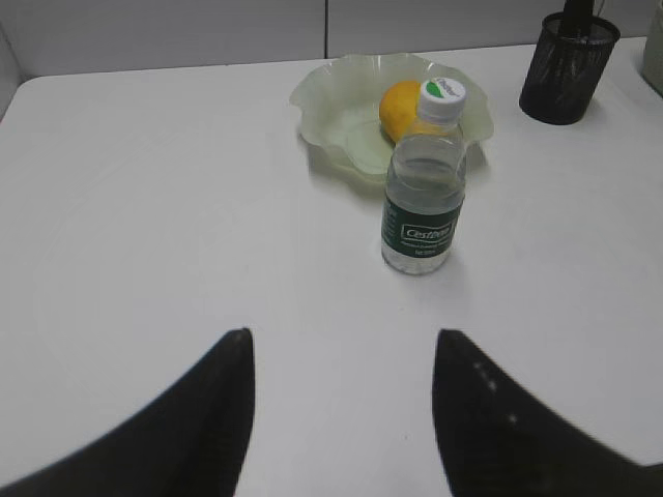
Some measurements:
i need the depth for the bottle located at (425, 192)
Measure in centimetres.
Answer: 37.7
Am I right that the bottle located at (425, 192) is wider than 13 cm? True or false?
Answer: false
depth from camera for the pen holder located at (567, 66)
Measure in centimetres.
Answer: 55.9
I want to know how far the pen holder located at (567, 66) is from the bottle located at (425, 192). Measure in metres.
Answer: 0.300
